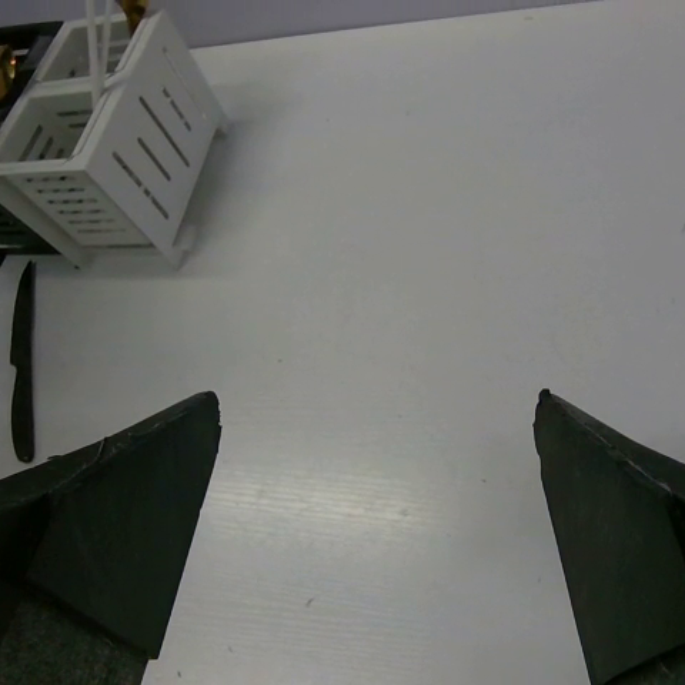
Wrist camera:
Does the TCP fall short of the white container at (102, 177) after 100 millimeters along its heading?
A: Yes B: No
A
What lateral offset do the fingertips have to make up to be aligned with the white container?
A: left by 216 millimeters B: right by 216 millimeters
A
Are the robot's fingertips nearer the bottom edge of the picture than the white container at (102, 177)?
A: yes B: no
A
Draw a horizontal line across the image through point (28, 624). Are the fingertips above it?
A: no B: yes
B
